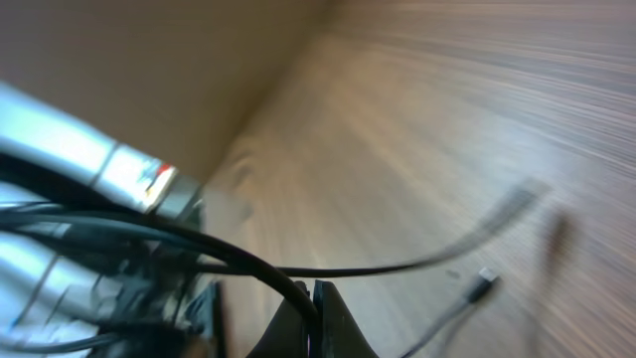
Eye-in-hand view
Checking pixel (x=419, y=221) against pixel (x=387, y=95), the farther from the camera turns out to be pixel (x=387, y=95).
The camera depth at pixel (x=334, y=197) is 423mm.
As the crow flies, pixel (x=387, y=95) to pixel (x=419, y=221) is 195mm.
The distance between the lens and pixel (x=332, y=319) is 68mm.
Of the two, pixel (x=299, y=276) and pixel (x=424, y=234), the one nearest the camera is pixel (x=424, y=234).
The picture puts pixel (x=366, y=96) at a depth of 466mm.
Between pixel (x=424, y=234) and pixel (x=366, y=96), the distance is 242mm.
